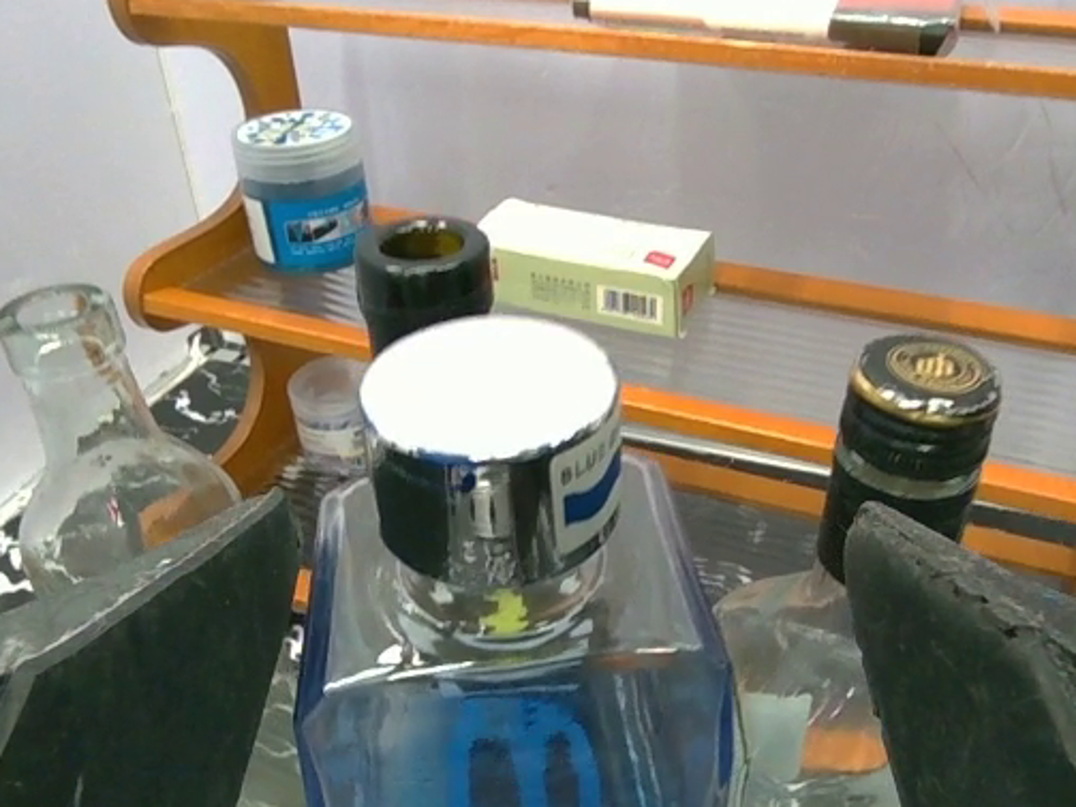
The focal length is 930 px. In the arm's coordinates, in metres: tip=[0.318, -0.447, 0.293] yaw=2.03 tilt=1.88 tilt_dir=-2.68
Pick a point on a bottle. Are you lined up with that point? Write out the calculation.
Bottle: pixel (518, 698)
Spot straight below the gripper: (565, 523)
Error right in the picture ≈ -0.006 m
Error up in the picture ≈ -0.033 m
Picture right, in the arm's axes = (cos(yaw), sin(yaw)) = (cos(2.03), sin(2.03)) = (-0.443, 0.896)
Picture up, in the arm's axes = (-sin(yaw), cos(yaw)) = (-0.896, -0.443)
Move = error right · picture right + error up · picture up = -0.006 · (-0.443, 0.896) + (-0.033) · (-0.896, -0.443) = (0.032, 0.009) m
Target = tip + move = (0.318, -0.447) + (0.032, 0.009) = (0.350, -0.438) m
Length of the move = √(0.032² + 0.009²) = 0.033 m
Lined up (within 0.02 m)? 0.033 ≥ 0.02, so no
